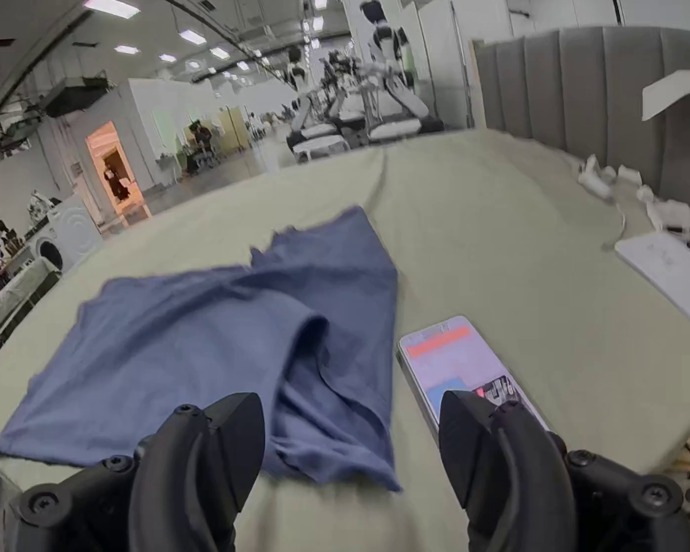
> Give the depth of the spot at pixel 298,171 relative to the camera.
Roughly 948 millimeters
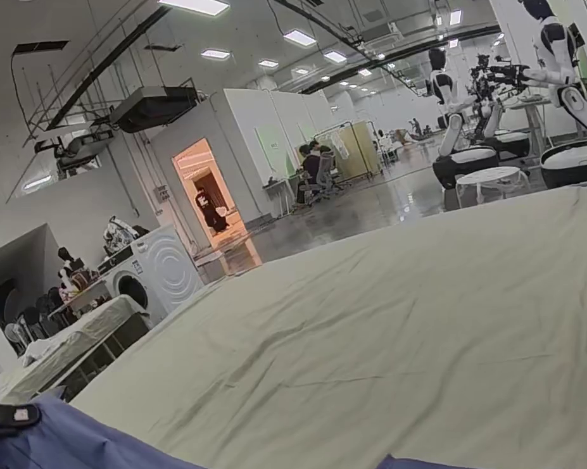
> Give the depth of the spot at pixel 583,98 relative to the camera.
Roughly 1848 millimeters
